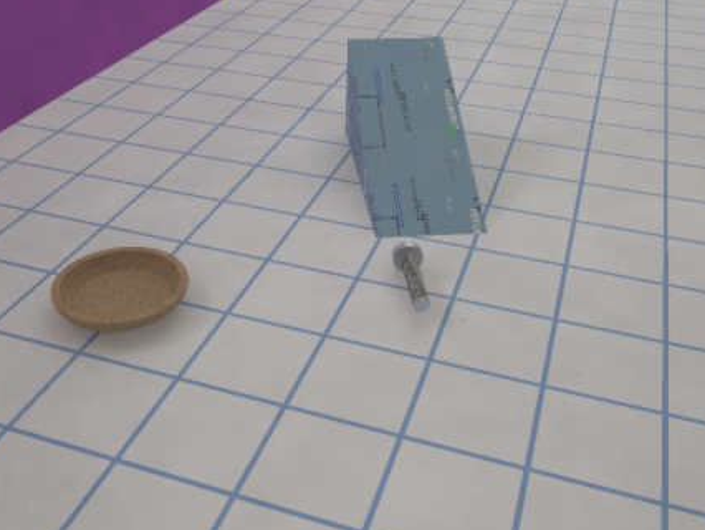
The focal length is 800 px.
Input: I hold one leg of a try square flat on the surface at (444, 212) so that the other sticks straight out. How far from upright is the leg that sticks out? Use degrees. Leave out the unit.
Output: 24
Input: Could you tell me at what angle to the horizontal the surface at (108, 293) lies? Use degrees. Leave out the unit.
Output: 0
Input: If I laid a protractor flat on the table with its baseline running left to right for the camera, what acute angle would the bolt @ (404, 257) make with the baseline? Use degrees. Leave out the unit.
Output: 84
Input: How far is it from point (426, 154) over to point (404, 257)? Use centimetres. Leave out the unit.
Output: 9.1
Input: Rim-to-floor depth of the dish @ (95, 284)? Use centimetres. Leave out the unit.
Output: 0.8
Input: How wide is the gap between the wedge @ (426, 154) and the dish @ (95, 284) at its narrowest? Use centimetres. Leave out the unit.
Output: 10.5
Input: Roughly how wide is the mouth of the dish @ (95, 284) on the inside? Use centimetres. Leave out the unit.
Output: 5.5
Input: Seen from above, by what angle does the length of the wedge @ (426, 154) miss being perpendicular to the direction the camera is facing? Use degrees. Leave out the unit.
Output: 83
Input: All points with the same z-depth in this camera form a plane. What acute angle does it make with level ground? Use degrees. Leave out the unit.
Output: 56
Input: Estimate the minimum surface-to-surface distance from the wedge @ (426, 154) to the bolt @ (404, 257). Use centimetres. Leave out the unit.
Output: 2.8
